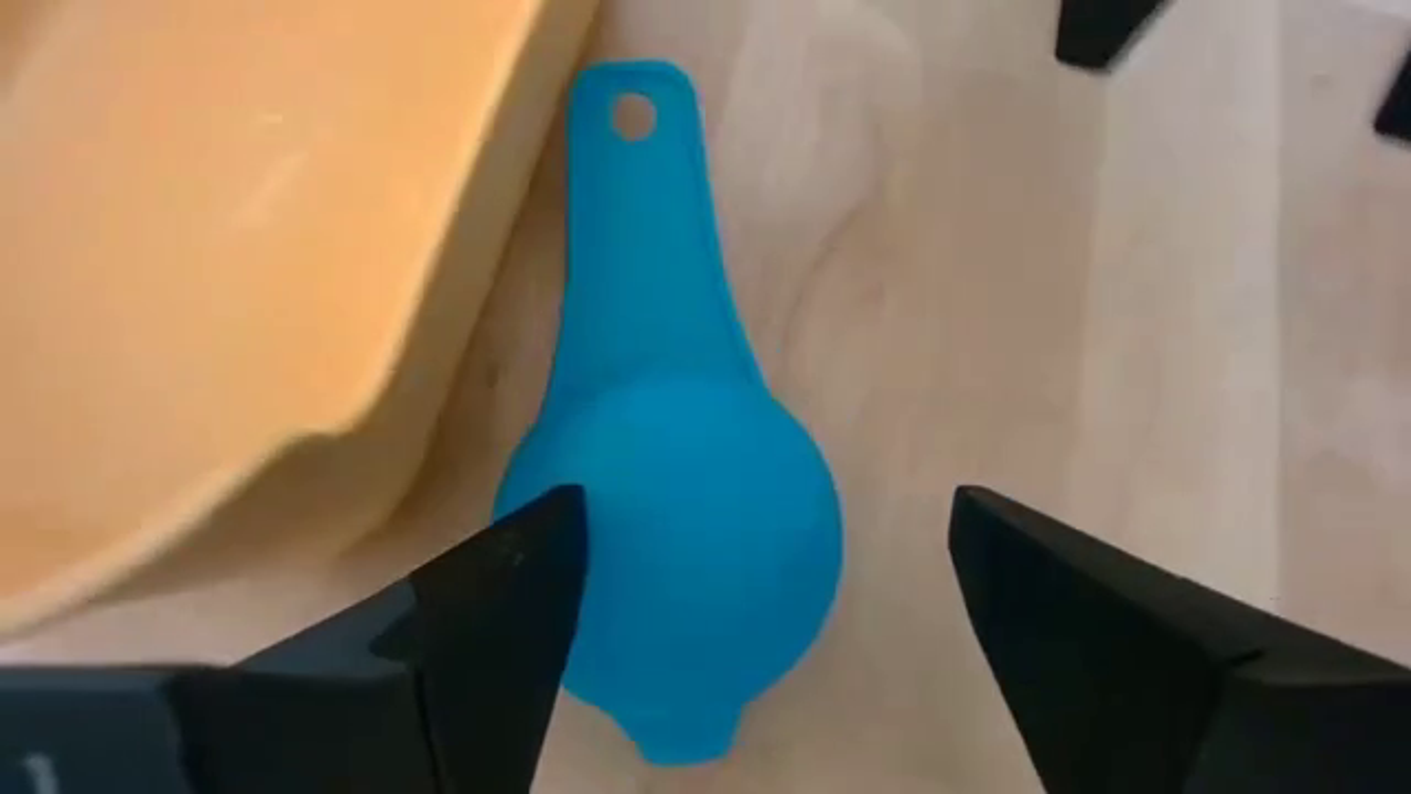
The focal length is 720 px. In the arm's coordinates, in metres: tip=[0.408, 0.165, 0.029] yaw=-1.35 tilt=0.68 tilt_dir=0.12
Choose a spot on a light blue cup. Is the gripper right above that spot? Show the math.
Light blue cup: at (673, 519)
Going straight down, the gripper lands at: (770, 535)
Offset right in the image ≈ -0.016 m
Offset up in the image ≈ 0.003 m
Image right, in the arm's axes = (cos(yaw), sin(yaw)) = (cos(-1.35), sin(-1.35)) = (0.219, -0.976)
Image up, in the arm's axes = (-sin(yaw), cos(yaw)) = (0.976, 0.219)
Move = offset right · image right + offset up · image up = -0.016 · (0.219, -0.976) + 0.003 · (0.976, 0.219) = (-0.001, 0.016) m
Target = tip + move = (0.408, 0.165) + (-0.001, 0.016) = (0.407, 0.181) m
Length of the move = √((-0.001)² + 0.016²) = 0.016 m
Lined up (within 0.02 m)? 0.016 < 0.02, so yes
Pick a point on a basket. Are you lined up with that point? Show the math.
Basket: at (223, 265)
Going straight down, the gripper lands at: (770, 535)
Offset right in the image ≈ -0.108 m
Offset up in the image ≈ 0.056 m
Image right, in the arm's axes = (cos(yaw), sin(yaw)) = (cos(-1.35), sin(-1.35)) = (0.219, -0.976)
Image up, in the arm's axes = (-sin(yaw), cos(yaw)) = (0.976, 0.219)
Move = offset right · image right + offset up · image up = -0.108 · (0.219, -0.976) + 0.056 · (0.976, 0.219) = (0.031, 0.118) m
Target = tip + move = (0.408, 0.165) + (0.031, 0.118) = (0.439, 0.283) m
Length of the move = √(0.031² + 0.118²) = 0.122 m
Lined up (within 0.02 m)? 0.122 ≥ 0.02, so no
